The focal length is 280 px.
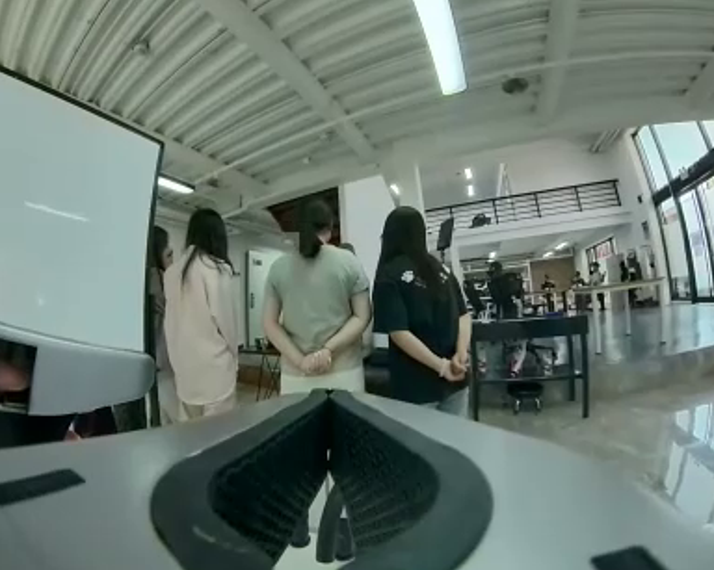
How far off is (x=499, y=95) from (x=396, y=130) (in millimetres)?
1083

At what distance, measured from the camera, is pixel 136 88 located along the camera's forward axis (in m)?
1.54

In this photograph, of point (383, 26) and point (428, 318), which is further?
point (383, 26)

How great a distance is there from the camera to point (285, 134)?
101.69 inches

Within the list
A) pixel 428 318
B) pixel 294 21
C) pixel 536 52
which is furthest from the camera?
pixel 536 52

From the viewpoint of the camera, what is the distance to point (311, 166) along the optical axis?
3.31m

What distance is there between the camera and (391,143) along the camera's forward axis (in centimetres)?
295.7

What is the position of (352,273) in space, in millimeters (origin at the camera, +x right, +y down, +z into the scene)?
(-18, -43, 1106)

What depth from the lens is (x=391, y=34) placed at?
1477mm

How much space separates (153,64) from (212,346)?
2102 mm

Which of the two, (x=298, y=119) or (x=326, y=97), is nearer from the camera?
(x=326, y=97)

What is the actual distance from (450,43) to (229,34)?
1430 mm

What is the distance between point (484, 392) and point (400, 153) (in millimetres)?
2655

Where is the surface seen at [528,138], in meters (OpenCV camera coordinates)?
(1.819, -1.469, 2.464)

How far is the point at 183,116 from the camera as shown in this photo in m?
2.01

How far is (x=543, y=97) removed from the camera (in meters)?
2.01

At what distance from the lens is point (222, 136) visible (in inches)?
95.74

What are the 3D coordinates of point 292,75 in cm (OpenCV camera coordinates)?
(-43.5, -149.3, 163.8)

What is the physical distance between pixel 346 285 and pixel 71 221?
0.94 metres

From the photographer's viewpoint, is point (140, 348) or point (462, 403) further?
point (462, 403)

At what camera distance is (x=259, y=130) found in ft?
8.04

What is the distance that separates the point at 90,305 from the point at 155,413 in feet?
1.35

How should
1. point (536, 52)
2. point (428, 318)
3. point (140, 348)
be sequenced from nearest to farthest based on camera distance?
point (140, 348) → point (428, 318) → point (536, 52)
